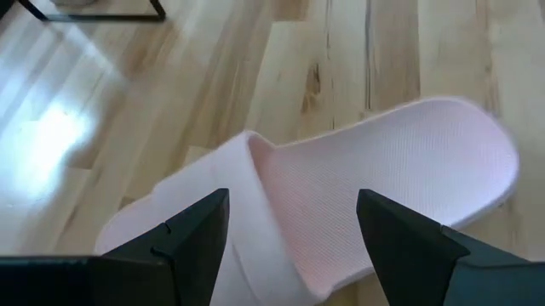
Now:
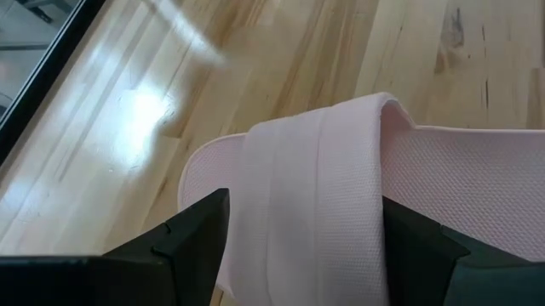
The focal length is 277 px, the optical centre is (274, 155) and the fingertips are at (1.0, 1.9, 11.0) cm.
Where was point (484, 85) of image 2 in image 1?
[331, 122]
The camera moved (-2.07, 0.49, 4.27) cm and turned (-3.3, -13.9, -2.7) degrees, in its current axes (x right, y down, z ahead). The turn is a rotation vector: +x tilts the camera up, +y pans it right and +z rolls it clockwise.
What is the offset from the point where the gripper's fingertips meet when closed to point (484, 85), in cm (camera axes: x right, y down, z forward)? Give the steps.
In image 1: (331, 122)
Lens distortion: small
Without the rotation = (331, 122) rotated by (3.3, 13.9, 2.7) degrees = (409, 107)
Shift in x = 409 - 484 = -75 px
Pixels from centre = 409 - 274 = 135 px
Depth = (focal length * move right - pixels from centre * move ahead) / shift = (277 * (-2.07) - 135 * 4.27) / (-75) = (-573.39 - 576.45) / (-75) = -1149.84 / (-75) = 15.3 cm
Right of the camera ~ 11.8 cm
Down from the camera ~ -3.9 cm
From the fingertips = (right, down, depth) - fingertips = (11.8, -3.9, 15.3) - (1.0, 1.9, 11.0) = (10.8, -5.8, 4.3) cm
Between the fingers? no
